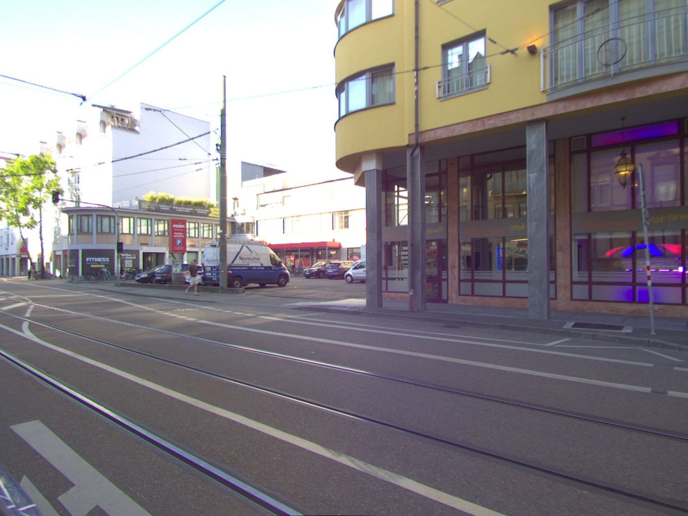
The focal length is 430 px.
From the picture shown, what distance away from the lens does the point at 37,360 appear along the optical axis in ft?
24.6

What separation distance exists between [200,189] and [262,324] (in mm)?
43738

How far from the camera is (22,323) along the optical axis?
44.0ft

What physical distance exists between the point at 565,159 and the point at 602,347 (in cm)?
626

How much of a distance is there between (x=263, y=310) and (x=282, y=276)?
8263 mm

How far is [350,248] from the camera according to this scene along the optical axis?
4099cm

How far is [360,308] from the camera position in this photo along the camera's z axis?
16927 mm

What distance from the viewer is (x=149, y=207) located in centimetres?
4263

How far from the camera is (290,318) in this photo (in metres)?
15.3

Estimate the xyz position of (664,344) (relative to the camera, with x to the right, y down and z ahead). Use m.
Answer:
(6.43, 1.69, 8.82)

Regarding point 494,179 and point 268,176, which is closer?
point 494,179

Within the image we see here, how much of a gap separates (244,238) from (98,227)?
16.4 metres

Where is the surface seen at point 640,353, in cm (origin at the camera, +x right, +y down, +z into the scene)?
(582, 182, 860)

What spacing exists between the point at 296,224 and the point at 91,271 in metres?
20.0

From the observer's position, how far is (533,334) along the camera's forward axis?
10.5m

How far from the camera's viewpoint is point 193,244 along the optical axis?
4570 centimetres

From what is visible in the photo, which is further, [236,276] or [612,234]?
[236,276]

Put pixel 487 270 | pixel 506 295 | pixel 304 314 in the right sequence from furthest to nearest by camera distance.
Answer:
pixel 487 270
pixel 304 314
pixel 506 295

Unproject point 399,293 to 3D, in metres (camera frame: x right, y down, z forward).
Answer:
(2.10, 1.32, 16.58)

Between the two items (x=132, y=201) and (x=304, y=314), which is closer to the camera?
(x=304, y=314)

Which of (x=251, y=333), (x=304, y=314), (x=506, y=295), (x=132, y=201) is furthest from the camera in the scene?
(x=132, y=201)

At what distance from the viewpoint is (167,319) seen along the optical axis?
14576 millimetres

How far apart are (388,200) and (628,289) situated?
8444 mm
